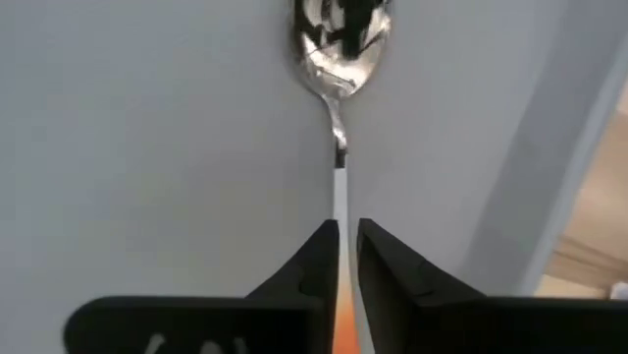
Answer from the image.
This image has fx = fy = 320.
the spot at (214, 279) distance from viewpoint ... 4.7 in
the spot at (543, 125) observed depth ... 5.7 in
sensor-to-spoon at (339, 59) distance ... 4.3 in
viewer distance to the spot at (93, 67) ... 3.7 in
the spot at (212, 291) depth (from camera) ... 4.8 in
